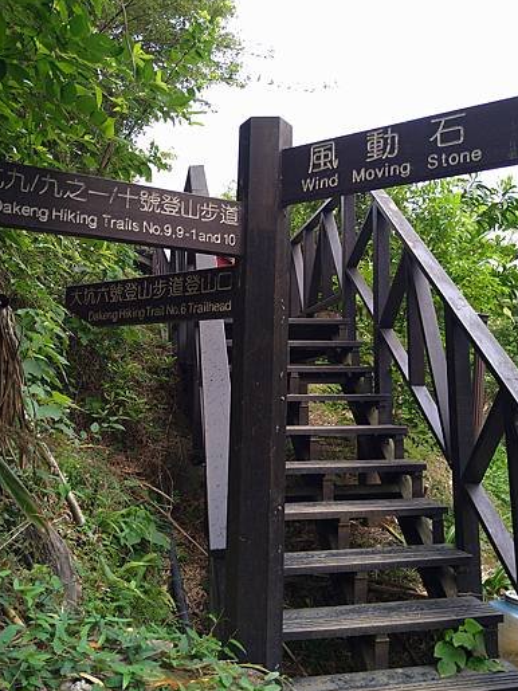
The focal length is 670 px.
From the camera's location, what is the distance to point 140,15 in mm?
7161

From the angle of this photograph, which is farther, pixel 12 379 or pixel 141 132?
pixel 141 132

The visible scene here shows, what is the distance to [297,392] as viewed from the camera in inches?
164

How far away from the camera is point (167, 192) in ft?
7.51

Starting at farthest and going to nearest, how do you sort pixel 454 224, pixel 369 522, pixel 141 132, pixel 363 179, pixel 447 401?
pixel 141 132 > pixel 454 224 > pixel 369 522 > pixel 447 401 > pixel 363 179

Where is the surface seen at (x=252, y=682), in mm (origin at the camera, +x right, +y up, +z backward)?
(-20, -1081, -2175)

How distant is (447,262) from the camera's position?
15.3 feet

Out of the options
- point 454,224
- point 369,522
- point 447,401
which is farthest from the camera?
point 454,224

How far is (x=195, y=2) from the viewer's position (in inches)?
297

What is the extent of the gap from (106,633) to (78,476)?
1.28m

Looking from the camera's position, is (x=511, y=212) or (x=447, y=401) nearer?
(x=447, y=401)

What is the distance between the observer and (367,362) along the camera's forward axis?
4.90 meters

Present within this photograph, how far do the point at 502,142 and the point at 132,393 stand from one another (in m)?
3.11

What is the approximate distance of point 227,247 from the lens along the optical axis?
239 cm

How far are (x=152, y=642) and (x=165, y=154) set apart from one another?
8084 mm

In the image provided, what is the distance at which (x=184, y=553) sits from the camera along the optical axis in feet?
11.8

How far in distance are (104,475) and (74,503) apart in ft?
1.95

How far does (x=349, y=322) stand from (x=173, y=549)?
6.86 feet

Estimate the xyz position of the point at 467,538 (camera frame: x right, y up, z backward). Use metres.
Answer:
(0.96, -0.89, -3.10)

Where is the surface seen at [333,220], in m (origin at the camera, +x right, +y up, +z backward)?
(0.59, 0.99, -5.29)

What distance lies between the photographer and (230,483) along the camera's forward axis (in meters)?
2.46

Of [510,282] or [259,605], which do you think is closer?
[259,605]

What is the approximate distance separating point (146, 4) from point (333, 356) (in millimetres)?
4584
